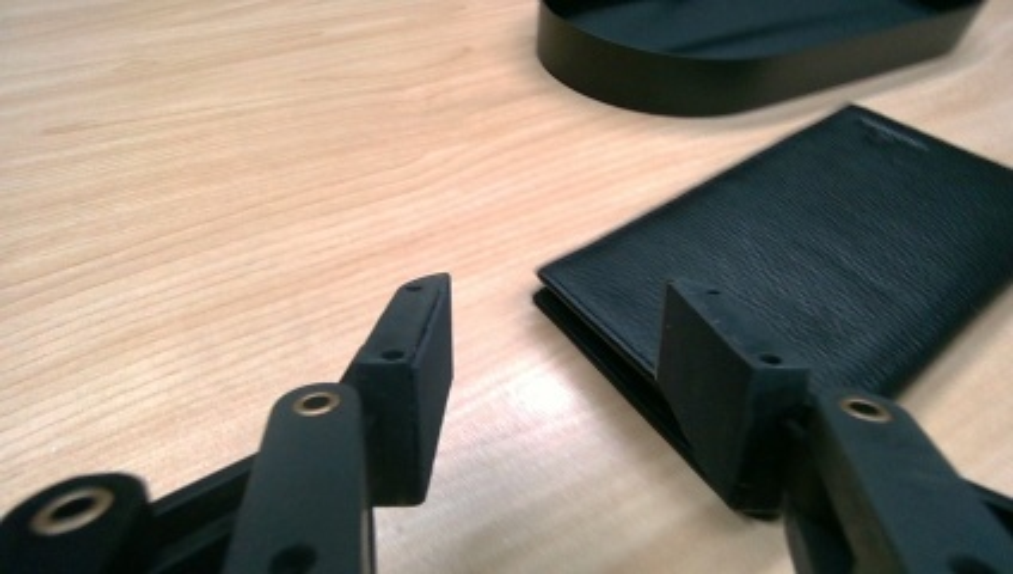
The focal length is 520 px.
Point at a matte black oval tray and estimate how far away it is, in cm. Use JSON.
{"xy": [662, 56], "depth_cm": 23.9}
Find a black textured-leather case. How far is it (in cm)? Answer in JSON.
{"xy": [849, 230], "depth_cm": 19.2}
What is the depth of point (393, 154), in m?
0.232
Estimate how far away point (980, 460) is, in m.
0.142
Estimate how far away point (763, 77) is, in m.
0.251
